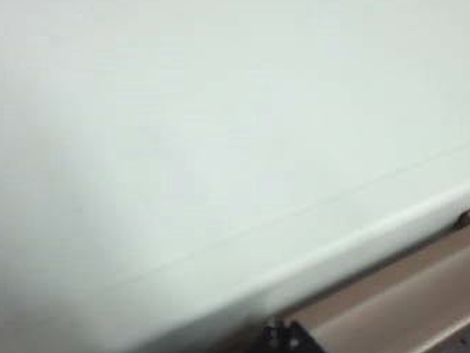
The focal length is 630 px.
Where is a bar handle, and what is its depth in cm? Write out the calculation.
Location: (427, 294)
Edges: (406, 258), (452, 336)
Apparent span = sqrt((452 - 406)^2 + (336 - 258)^2) = 91 px
Actual span ≈ 2.3 cm
Distance from the camera = focal length * actual span / apparent span = 630 * 2.3 / 91 = 15.9 cm
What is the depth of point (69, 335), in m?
0.12
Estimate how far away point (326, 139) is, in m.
0.17
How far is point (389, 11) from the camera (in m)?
0.21
